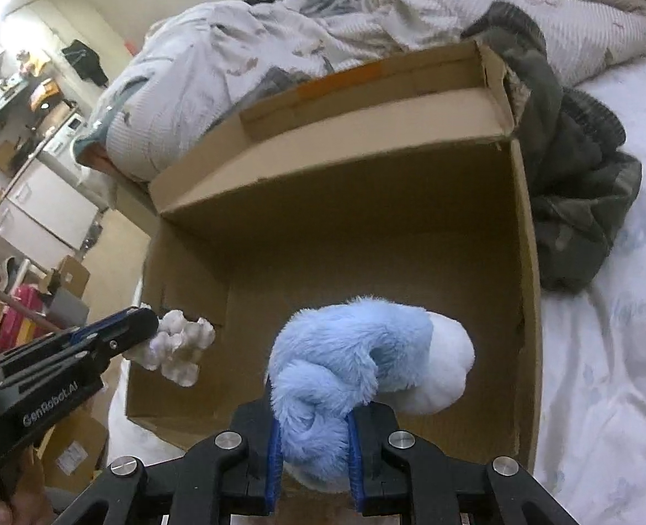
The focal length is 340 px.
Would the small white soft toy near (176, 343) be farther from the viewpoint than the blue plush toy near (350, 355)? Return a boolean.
true

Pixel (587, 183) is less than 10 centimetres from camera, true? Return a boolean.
false

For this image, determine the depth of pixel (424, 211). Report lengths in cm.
About 23.3 centimetres.

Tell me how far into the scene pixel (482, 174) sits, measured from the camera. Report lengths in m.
It's roughly 0.178 metres from the lens.

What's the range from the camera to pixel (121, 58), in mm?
Roughly 2554 millimetres.

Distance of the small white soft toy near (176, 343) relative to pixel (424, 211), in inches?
Estimated: 7.6 inches.

